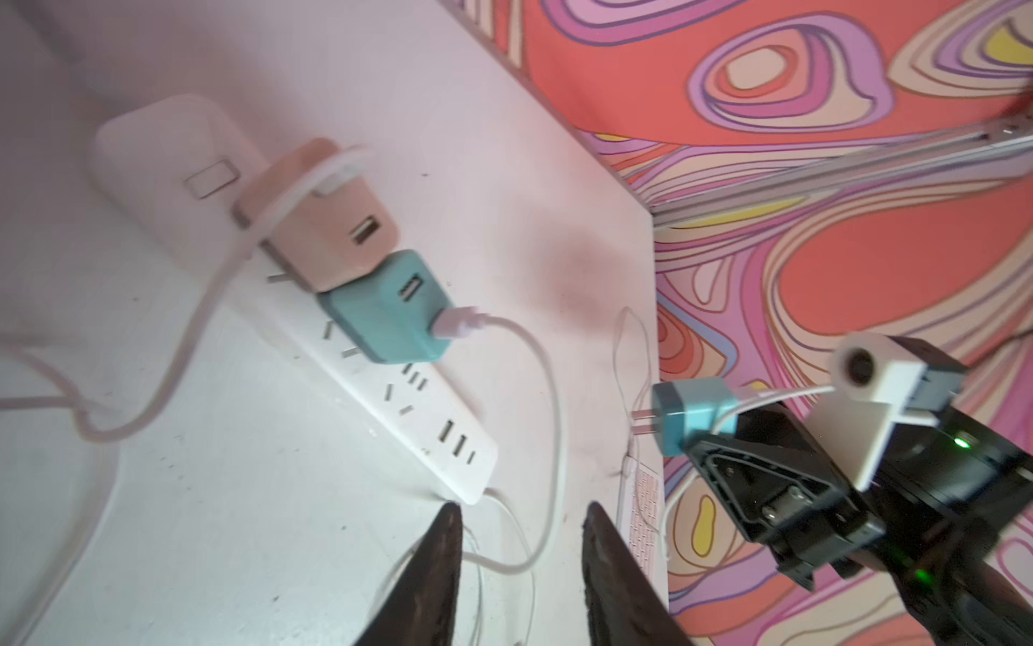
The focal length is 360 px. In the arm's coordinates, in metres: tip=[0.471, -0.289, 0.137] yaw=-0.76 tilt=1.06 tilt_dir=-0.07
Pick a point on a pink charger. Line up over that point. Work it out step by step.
Pink charger: pixel (329, 235)
Spot straight below the gripper: (303, 452)
Gap right in the picture ~ -0.022 m (measured in the arm's xy plane; from this camera angle, the point appears right of the landing spot)
Gap up in the picture ~ 0.080 m
Picture right, in the arm's axes = (cos(yaw), sin(yaw)) = (cos(-0.76), sin(-0.76)) = (0.725, -0.689)
Picture up, in the arm's axes = (-sin(yaw), cos(yaw)) = (0.689, 0.725)
Move = gap right * picture right + gap up * picture up = -0.022 * (0.725, -0.689) + 0.080 * (0.689, 0.725) = (0.039, 0.073) m
Goal = tip + move = (0.471, -0.289) + (0.039, 0.073) = (0.510, -0.216) m
Length of the move = sqrt(0.039**2 + 0.073**2) = 0.083 m
Already lined up (within 0.02 m)? 0.083 >= 0.02, so no
